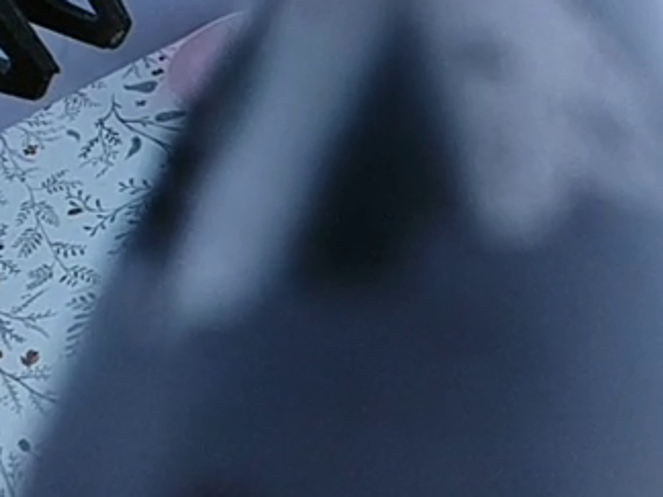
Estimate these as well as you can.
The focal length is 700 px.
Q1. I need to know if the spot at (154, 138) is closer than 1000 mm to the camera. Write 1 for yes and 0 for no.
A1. 1

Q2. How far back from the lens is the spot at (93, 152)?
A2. Looking through the camera, the spot at (93, 152) is about 535 mm away.

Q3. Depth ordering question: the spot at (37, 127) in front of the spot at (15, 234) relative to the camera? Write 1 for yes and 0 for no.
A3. 0

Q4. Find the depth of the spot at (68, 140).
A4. From the viewpoint of this photo, the spot at (68, 140) is 549 mm away.

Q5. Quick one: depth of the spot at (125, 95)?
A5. The camera is separated from the spot at (125, 95) by 591 mm.

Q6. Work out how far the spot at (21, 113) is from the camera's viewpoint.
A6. The spot at (21, 113) is at a depth of 643 mm.

